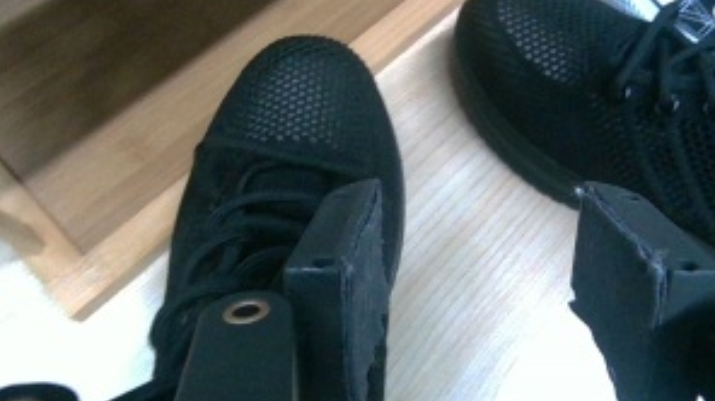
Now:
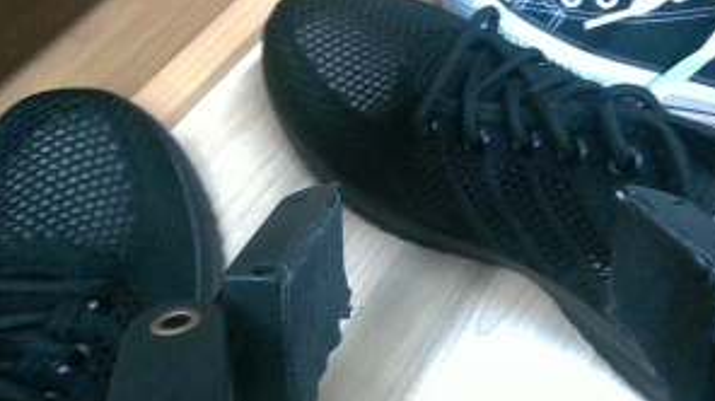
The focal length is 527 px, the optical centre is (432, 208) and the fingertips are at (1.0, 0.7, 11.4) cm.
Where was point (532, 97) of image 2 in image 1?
out of view
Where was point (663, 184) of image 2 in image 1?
out of view
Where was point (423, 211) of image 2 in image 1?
[596, 169]
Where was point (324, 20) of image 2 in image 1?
[523, 4]
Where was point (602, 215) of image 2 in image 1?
out of view
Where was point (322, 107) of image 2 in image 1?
[516, 73]
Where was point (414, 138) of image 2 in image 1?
[610, 101]
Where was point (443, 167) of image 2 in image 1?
[628, 128]
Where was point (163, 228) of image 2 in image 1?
[372, 151]
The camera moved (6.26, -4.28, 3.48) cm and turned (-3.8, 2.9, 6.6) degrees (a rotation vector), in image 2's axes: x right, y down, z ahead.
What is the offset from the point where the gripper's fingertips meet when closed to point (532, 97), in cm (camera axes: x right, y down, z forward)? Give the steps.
Match in image 1: out of view, so can't triangulate
Depth by eye ≈ 16.2 cm
Right of the camera = (x - centre x) · depth / focal length = (532 - 432) · 16.2 / 527 = 3.1 cm
Down from the camera = (y - centre y) · depth / focal length = (97 - 208) · 16.2 / 527 = -3.4 cm
Offset = (right, down, depth) - fingertips = (3.1, -3.4, 16.2) - (1.0, 0.7, 11.4) = (2.1, -4.1, 4.8) cm
Between the fingers? no
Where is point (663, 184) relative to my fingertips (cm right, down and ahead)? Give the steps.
Match in image 1: out of view, so can't triangulate
Depth by eye ≈ 14.2 cm
Right of the camera = (x - centre x) · depth / focal length = (663 - 432) · 14.2 / 527 = 6.2 cm
Down from the camera = (y - centre y) · depth / focal length = (184 - 208) · 14.2 / 527 = -0.6 cm
Offset = (right, down, depth) - fingertips = (6.2, -0.6, 14.2) - (1.0, 0.7, 11.4) = (5.2, -1.3, 2.8) cm
Between the fingers? no
